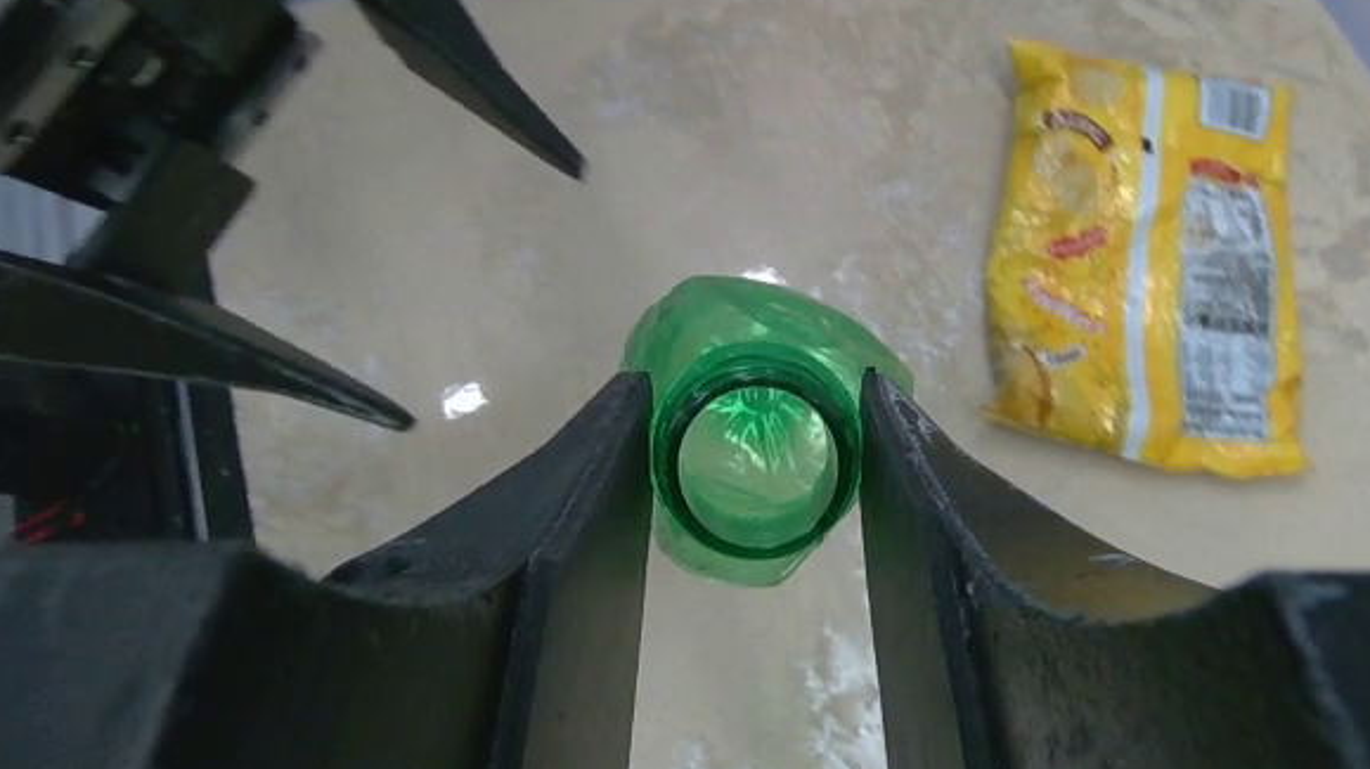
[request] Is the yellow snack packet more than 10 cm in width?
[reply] yes
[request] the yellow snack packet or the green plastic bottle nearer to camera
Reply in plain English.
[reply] Comparing the yellow snack packet with the green plastic bottle, the nearer to the camera is the green plastic bottle.
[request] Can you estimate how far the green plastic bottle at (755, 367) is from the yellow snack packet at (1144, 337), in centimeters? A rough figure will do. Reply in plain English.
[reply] The direct distance between the yellow snack packet at (1144, 337) and the green plastic bottle at (755, 367) works out to 41 cm.
